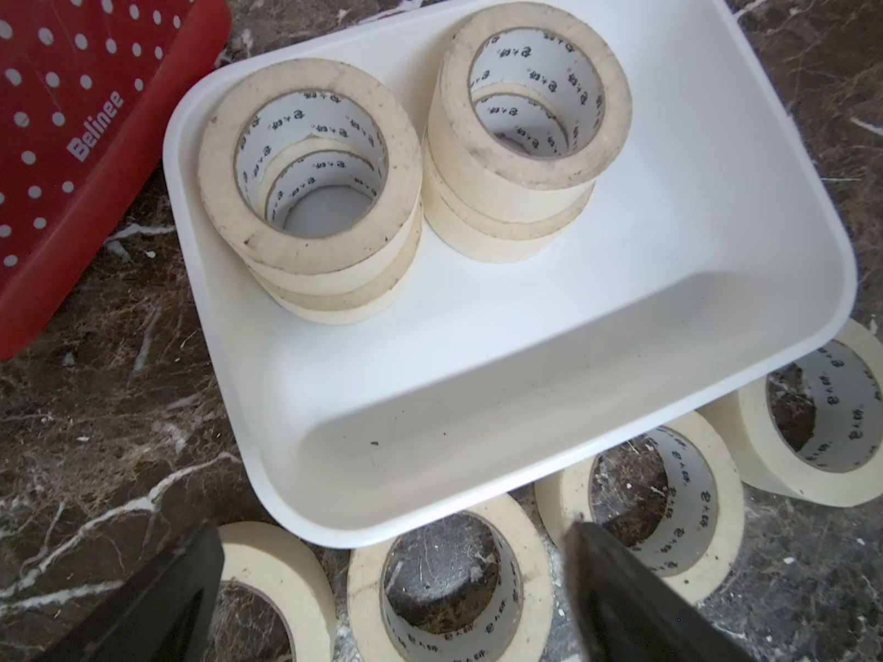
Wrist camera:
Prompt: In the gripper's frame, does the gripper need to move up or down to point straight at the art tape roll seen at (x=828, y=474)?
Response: down

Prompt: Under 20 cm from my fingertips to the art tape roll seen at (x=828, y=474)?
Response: no

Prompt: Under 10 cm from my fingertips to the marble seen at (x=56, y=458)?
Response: no

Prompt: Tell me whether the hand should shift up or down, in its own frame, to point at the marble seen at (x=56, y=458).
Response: down

